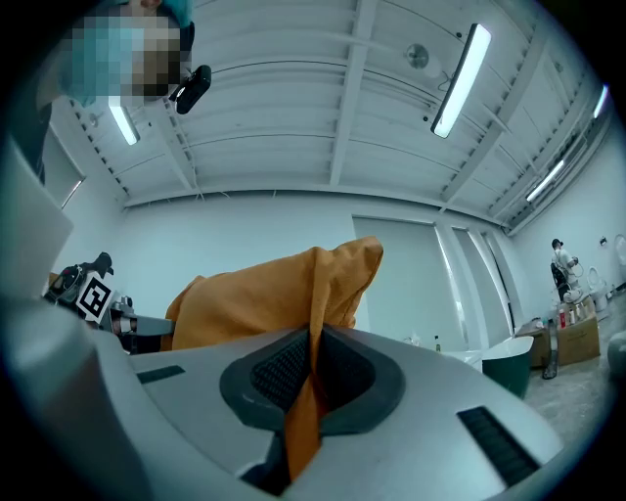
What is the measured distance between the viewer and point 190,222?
4.977 feet

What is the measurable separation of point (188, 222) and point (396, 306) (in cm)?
264.1

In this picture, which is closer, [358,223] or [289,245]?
[289,245]

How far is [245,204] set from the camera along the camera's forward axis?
170.5 centimetres

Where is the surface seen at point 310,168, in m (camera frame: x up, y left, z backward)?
(1.024, 0.063, -1.704)

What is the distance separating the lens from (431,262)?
5.688ft

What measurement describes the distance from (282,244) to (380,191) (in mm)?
1421

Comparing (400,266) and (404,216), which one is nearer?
(400,266)

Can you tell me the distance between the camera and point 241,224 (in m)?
1.552

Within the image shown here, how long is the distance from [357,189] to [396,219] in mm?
789

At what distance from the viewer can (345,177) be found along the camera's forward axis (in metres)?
1.818

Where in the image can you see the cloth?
(315,339)

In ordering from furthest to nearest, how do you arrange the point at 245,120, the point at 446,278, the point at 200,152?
the point at 446,278 → the point at 200,152 → the point at 245,120

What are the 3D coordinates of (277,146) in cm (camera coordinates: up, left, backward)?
(117.5, 43.0, -143.0)

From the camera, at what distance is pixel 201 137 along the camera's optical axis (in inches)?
46.41

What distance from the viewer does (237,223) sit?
5.100 ft

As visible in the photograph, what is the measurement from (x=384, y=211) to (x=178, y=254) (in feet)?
8.659

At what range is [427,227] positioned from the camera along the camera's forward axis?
207.6cm
